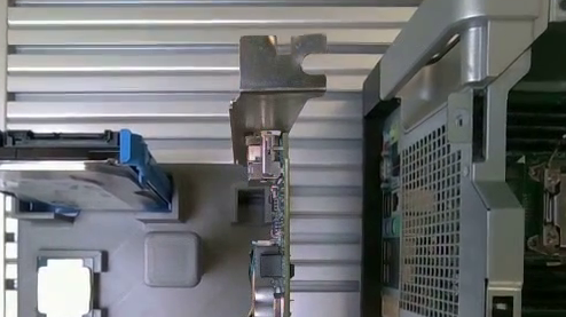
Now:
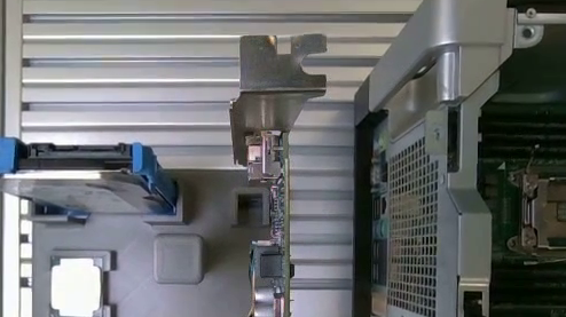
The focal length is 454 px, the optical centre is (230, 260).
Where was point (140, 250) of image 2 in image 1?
[133, 250]
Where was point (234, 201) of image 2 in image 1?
[233, 198]
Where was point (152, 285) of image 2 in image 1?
[146, 288]
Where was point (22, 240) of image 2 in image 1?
[7, 240]
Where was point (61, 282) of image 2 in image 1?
[48, 284]
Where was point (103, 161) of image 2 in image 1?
[88, 151]
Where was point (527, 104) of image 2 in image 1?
[549, 93]
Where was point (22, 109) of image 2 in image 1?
[7, 99]
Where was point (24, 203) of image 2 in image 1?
[9, 199]
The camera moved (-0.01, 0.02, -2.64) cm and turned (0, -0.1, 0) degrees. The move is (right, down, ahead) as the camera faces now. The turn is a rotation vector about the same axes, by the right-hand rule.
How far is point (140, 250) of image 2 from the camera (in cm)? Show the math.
Same point in image 1: (133, 250)
Lens distortion: small
With the camera's turn undone = (133, 250) rotated by (0, 0.1, 0) degrees = (134, 250)
Disparity in x = 134 - 140 = -6 px, too small to triangulate
Depth ≈ 39.7 cm
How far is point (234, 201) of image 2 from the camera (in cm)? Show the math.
Same point in image 1: (233, 198)
Lens distortion: small
With the camera's turn undone = (233, 198) rotated by (0, 0.1, 0) degrees = (234, 198)
Disparity in y = 198 - 201 = -3 px, too small to triangulate
Depth ≈ 36.0 cm
